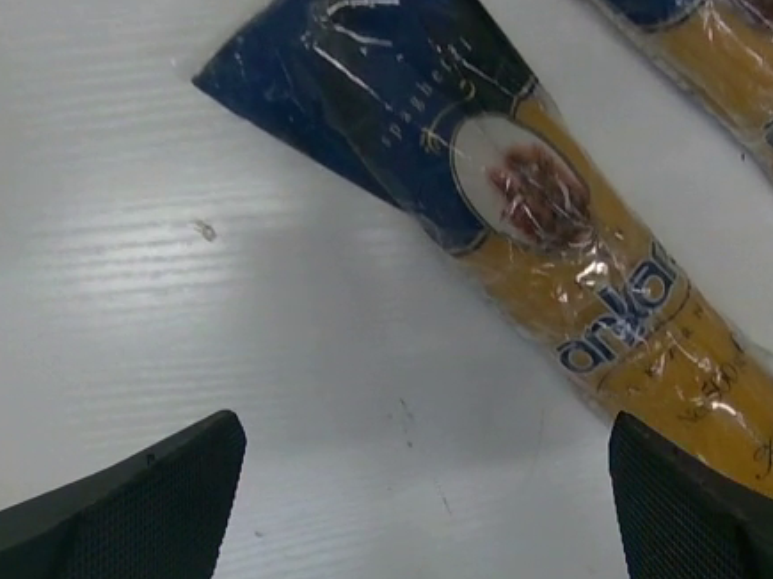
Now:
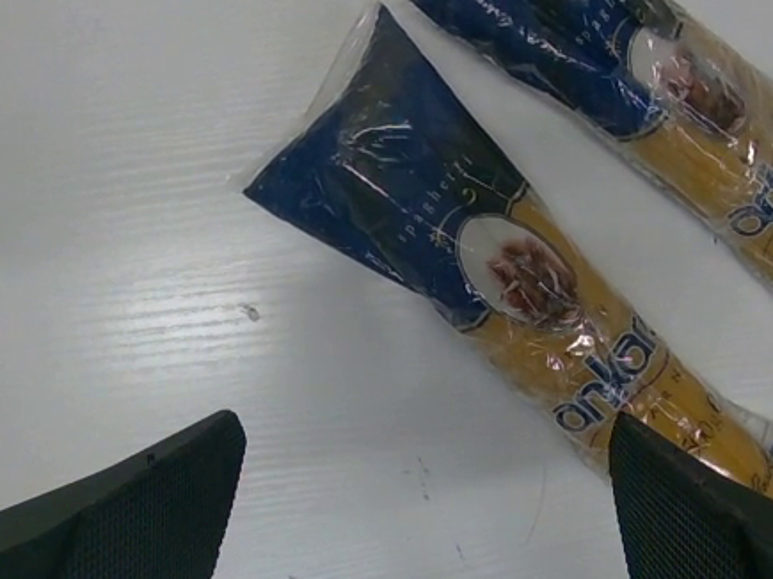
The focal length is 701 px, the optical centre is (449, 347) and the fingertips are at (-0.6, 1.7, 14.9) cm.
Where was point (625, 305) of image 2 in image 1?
[644, 229]
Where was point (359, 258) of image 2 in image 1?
[334, 166]
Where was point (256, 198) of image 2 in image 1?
[208, 89]
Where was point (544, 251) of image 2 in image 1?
[554, 161]
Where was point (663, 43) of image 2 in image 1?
out of view
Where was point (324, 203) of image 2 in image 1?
[291, 96]
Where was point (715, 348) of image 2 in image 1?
[737, 282]
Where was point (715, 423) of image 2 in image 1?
[738, 364]
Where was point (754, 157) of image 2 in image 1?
out of view
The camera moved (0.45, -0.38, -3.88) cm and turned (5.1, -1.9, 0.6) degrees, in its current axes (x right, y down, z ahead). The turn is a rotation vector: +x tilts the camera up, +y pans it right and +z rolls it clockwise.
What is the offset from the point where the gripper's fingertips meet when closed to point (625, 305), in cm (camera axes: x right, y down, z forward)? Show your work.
In image 1: (644, 229)
Lens distortion: small
With the camera's turn undone = (644, 229) rotated by (-5.1, 1.9, -0.6) degrees = (666, 289)
Disparity in x = 666 - 625 = 41 px
Pixels from centre = 666 - 449 = 217 px
Depth = (focal length * move right - pixels from centre * move ahead) / disparity = (701 * 0.45 - 217 * (-3.88)) / 41 = (315.45 - (-841.96)) / 41 = 1157.41 / 41 = 28.2 cm
Right of the camera = (x - centre x) * depth / focal length = (625 - 449) * 28.2 / 701 = 7.1 cm
Down from the camera = (y - centre y) * depth / focal length = (305 - 347) * 28.2 / 701 = -1.7 cm
Offset = (right, down, depth) - fingertips = (7.1, -1.7, 28.2) - (-0.6, 1.7, 14.9) = (7.7, -3.4, 13.3) cm
Would the fingertips close on that exact spot? no
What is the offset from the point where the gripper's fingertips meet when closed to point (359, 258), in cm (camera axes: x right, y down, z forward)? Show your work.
In image 1: (334, 166)
Lens distortion: small
With the camera's turn undone = (334, 166) rotated by (-5.1, 1.9, -0.6) degrees = (358, 233)
Disparity in y = 233 - 258 = -25 px
Pixels from centre = 233 - 347 = -114 px
Depth = (focal length * move down - pixels from centre * move ahead) / disparity = (701 * (-0.38) - (-114) * (-3.88)) / (-25) = (-266.38 - 442.32) / (-25) = -708.7 / (-25) = 28.3 cm
Right of the camera = (x - centre x) * depth / focal length = (359 - 449) * 28.3 / 701 = -3.6 cm
Down from the camera = (y - centre y) * depth / focal length = (258 - 347) * 28.3 / 701 = -3.6 cm
Offset = (right, down, depth) - fingertips = (-3.6, -3.6, 28.3) - (-0.6, 1.7, 14.9) = (-3.0, -5.3, 13.4) cm
Would the fingertips close on that exact spot? no
